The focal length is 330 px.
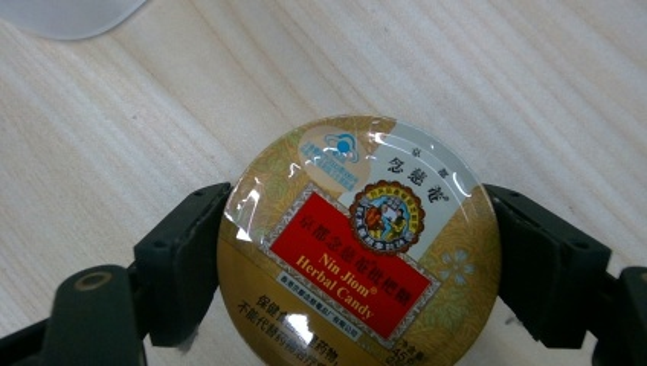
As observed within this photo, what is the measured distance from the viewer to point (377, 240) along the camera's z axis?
0.233 ft

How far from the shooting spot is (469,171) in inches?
2.81

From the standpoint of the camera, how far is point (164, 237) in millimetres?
64

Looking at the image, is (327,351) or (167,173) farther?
(167,173)

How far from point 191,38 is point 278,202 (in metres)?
0.070

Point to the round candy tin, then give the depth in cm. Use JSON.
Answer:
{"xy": [359, 252], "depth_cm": 7.1}

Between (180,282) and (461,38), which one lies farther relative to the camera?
(461,38)

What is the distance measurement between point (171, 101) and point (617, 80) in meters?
0.142

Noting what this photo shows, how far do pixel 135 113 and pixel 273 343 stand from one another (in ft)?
0.273

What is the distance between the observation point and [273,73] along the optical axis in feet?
0.346

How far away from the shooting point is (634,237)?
0.335 feet

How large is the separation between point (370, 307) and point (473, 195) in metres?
0.033

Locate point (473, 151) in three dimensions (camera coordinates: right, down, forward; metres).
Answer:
(0.047, -0.010, 0.104)

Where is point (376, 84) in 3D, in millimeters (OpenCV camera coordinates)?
(17, -31, 105)

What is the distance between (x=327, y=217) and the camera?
71mm

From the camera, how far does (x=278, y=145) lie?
72 mm

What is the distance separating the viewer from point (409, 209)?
71 millimetres
